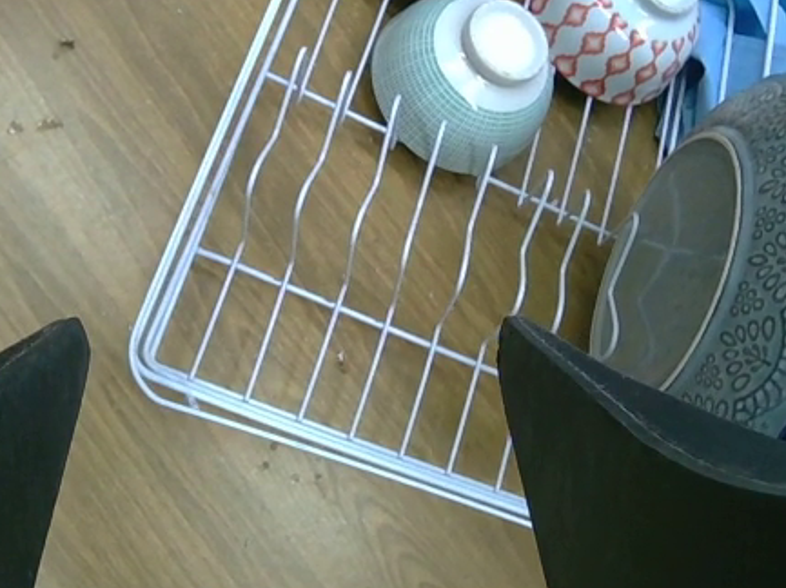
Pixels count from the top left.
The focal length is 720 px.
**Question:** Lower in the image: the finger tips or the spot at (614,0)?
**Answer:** In the image, the finger tips appear lower than the spot at (614,0).

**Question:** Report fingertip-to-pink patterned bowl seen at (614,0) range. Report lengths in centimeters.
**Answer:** 37.3 cm from the fingertips.

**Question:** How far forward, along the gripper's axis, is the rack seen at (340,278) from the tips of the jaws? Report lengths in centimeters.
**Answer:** Approx. 16.5 cm.

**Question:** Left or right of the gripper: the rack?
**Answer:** Right, as far as I can tell.

